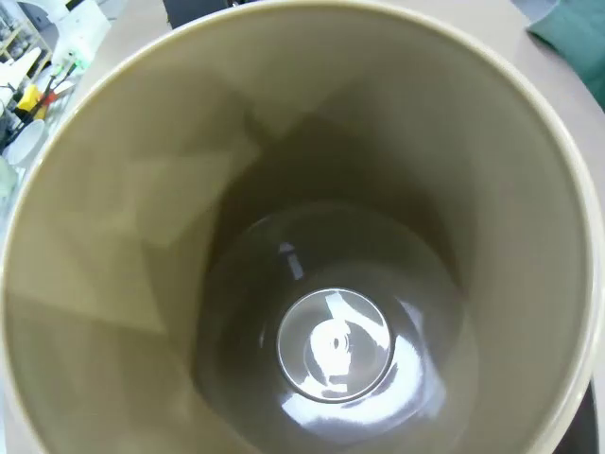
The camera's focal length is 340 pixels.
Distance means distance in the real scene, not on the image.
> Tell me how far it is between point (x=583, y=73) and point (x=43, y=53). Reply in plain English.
From point (x=583, y=73) to point (x=43, y=53) it is 384.3 cm.
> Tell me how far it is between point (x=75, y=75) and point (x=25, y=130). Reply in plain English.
From point (x=75, y=75) to point (x=25, y=130) it is 18.7 cm.
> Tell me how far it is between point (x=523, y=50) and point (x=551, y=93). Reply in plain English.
From point (x=523, y=50) to point (x=551, y=93) it is 6.4 cm.
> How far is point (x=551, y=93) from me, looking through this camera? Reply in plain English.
Looking through the camera, point (x=551, y=93) is about 23.2 cm away.
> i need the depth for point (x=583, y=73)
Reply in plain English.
Looking through the camera, point (x=583, y=73) is about 23.9 cm away.
